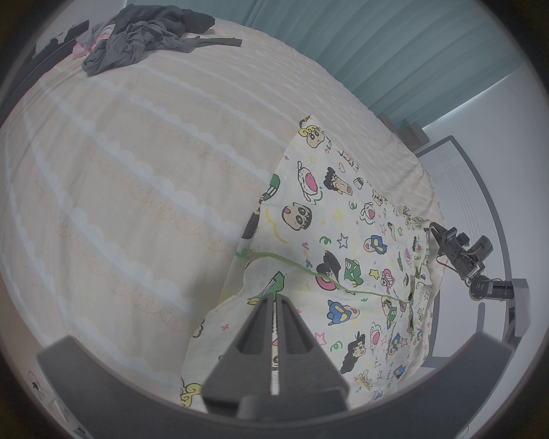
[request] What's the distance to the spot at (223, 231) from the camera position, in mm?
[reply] 138 mm
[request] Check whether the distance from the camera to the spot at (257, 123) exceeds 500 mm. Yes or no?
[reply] no
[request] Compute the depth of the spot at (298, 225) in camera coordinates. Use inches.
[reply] 6.4 in
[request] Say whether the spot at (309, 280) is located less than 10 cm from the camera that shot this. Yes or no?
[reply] no
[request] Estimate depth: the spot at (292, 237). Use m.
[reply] 0.150 m
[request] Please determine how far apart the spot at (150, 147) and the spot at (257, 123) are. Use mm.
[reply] 152 mm
